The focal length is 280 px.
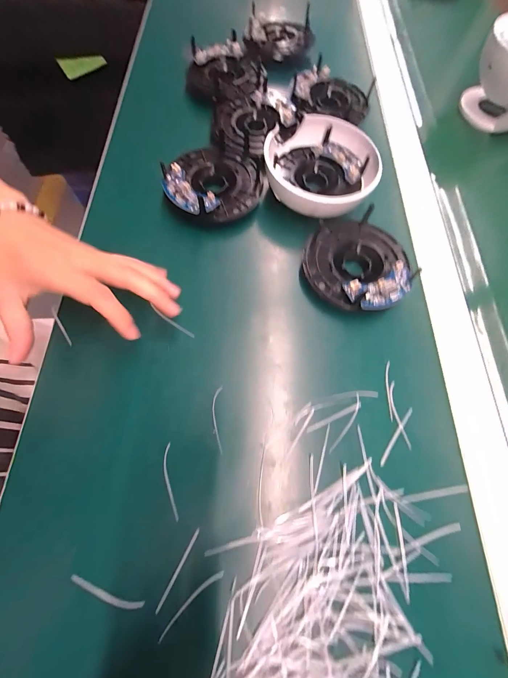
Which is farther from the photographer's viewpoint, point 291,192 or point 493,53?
point 493,53

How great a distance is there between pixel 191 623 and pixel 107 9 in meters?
1.012

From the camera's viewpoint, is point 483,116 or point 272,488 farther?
point 483,116

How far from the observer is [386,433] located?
0.732 ft

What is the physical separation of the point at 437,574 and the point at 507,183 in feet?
3.192

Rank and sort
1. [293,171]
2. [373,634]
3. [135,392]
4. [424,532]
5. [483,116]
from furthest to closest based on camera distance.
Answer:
[483,116], [293,171], [135,392], [424,532], [373,634]

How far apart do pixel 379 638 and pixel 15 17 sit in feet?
3.751

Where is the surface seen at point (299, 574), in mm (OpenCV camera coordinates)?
(31, 160, 187)

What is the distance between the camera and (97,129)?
771mm

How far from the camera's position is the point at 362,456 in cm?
21.5

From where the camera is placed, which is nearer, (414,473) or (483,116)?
(414,473)

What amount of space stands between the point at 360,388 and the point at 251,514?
0.130m

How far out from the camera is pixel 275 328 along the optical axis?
9.97 inches

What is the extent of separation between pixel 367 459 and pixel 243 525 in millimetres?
105

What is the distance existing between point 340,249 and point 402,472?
20.0 centimetres

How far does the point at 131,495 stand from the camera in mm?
232

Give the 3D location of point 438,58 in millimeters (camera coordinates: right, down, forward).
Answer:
(648, -986, 971)

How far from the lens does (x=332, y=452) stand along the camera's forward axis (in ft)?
0.708

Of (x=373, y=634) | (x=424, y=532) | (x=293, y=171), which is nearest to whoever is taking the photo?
(x=373, y=634)

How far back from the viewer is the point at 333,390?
0.235m

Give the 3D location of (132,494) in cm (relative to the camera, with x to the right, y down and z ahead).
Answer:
(-10.2, 13.0, 23.2)

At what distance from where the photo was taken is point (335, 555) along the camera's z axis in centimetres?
19.1

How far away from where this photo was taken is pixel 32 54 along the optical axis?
0.646m
